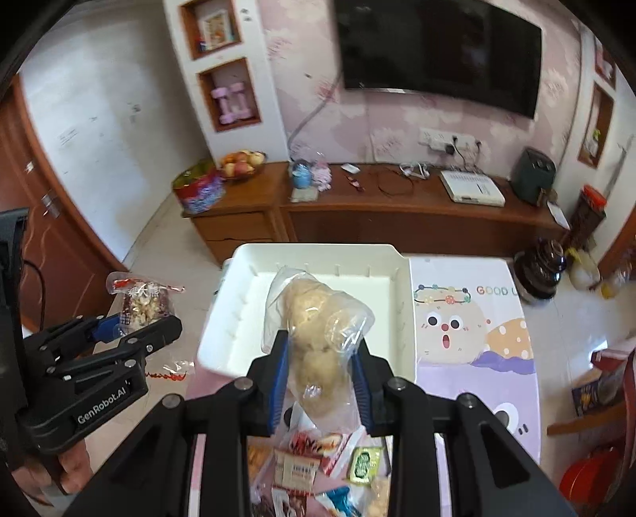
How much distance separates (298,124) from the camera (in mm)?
1149

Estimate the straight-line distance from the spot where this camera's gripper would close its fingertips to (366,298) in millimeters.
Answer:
326

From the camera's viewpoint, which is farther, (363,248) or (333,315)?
(363,248)

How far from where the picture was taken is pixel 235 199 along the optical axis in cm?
104.3

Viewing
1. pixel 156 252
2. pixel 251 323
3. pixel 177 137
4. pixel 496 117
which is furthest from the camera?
pixel 177 137

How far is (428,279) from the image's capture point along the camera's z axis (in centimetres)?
45.1

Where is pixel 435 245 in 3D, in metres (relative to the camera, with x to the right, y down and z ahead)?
(0.640, -0.155, 1.230)

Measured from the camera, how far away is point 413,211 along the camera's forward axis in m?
1.050

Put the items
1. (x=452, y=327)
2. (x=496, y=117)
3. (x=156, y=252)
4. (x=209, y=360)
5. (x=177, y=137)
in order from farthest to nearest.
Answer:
(x=177, y=137) → (x=156, y=252) → (x=496, y=117) → (x=452, y=327) → (x=209, y=360)

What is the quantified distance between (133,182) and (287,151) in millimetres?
1515

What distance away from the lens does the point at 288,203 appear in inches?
45.42

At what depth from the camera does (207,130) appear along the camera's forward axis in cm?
107.7

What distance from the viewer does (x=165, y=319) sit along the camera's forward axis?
0.479 feet

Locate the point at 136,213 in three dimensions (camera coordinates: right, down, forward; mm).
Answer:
(-1632, -535, 1670)

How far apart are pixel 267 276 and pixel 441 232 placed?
100.4 cm

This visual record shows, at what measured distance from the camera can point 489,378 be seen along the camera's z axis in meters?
0.313

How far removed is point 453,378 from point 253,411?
379 millimetres

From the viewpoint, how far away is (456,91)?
789mm

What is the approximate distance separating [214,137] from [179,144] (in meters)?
1.455

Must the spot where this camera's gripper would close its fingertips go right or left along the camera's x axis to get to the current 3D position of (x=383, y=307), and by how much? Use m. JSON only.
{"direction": "right", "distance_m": 0.116}

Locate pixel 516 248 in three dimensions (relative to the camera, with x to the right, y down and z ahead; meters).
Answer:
(1.195, -0.153, 1.103)

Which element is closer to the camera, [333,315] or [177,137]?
[333,315]

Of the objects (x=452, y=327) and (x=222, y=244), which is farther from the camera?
(x=222, y=244)

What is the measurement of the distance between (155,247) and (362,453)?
2.099m

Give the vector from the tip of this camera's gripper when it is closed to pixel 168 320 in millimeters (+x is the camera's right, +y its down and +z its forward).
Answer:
(-109, -3, 19)

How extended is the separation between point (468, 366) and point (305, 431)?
0.285 m

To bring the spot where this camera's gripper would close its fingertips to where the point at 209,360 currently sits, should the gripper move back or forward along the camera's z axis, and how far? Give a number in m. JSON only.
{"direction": "forward", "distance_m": 0.210}
